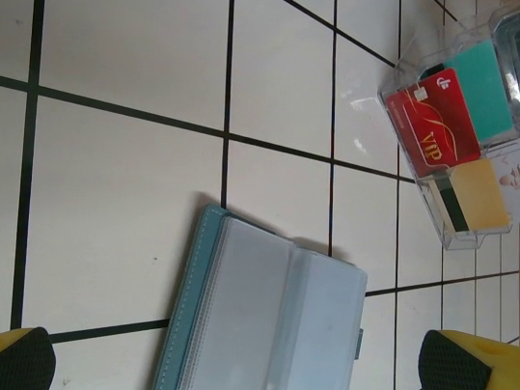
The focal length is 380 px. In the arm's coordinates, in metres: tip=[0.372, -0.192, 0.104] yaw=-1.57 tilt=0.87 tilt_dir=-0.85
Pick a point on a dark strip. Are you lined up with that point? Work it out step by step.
Dark strip: pixel (16, 269)
Where the gripper would land if lowered straight down: (90, 298)
Gap right in the image ≈ -0.029 m
Gap up in the image ≈ 0.014 m
Image right, in the arm's axes = (cos(yaw), sin(yaw)) = (cos(-1.57), sin(-1.57)) = (0.001, -1.000)
Image up, in the arm's axes = (-sin(yaw), cos(yaw)) = (1.000, 0.001)
Move = gap right * image right + gap up * image up = -0.029 * (0.001, -1.000) + 0.014 * (1.000, 0.001) = (0.014, 0.029) m
New position = tip + move = (0.372, -0.192) + (0.014, 0.029) = (0.386, -0.163) m
Length of the move = sqrt(0.014^2 + 0.029^2) = 0.032 m
Lined up (within 0.02 m)? 0.032 >= 0.02, so no
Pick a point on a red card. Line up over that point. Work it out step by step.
Red card: pixel (428, 112)
Where the gripper would land if lowered straight down: (90, 298)
Gap right in the image ≈ 0.270 m
Gap up in the image ≈ 0.131 m
Image right, in the arm's axes = (cos(yaw), sin(yaw)) = (cos(-1.57), sin(-1.57)) = (0.001, -1.000)
Image up, in the arm's axes = (-sin(yaw), cos(yaw)) = (1.000, 0.001)
Move = gap right * image right + gap up * image up = 0.270 * (0.001, -1.000) + 0.131 * (1.000, 0.001) = (0.131, -0.270) m
New position = tip + move = (0.372, -0.192) + (0.131, -0.270) = (0.503, -0.462) m
Length of the move = sqrt(0.131^2 + (-0.270)^2) = 0.300 m
Lined up already (within 0.02 m)? 0.300 >= 0.02, so no
